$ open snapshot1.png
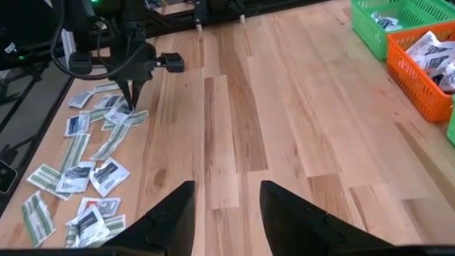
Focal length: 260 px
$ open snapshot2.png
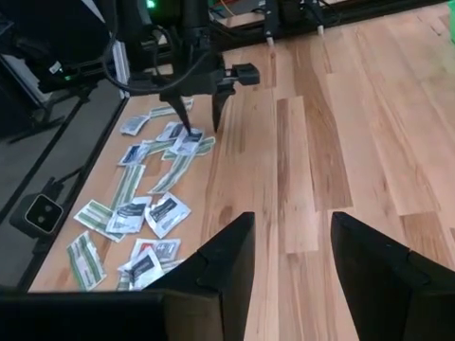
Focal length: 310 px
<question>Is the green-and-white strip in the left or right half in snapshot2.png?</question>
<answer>Left</answer>
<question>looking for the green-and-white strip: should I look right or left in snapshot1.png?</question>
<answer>Left</answer>
